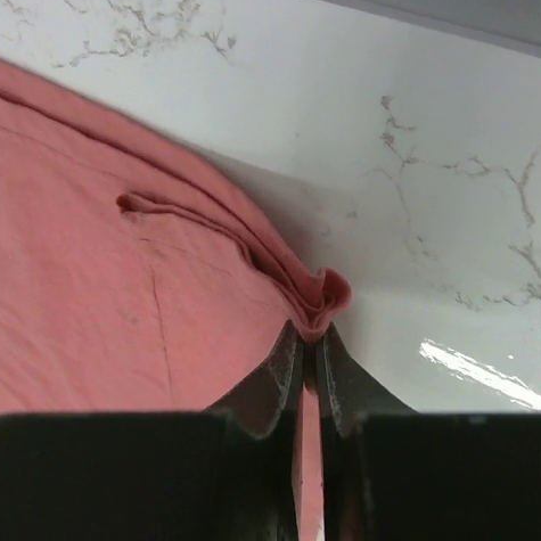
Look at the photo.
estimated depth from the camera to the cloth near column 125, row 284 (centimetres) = 21.6
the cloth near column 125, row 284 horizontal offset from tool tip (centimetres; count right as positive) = -9.1
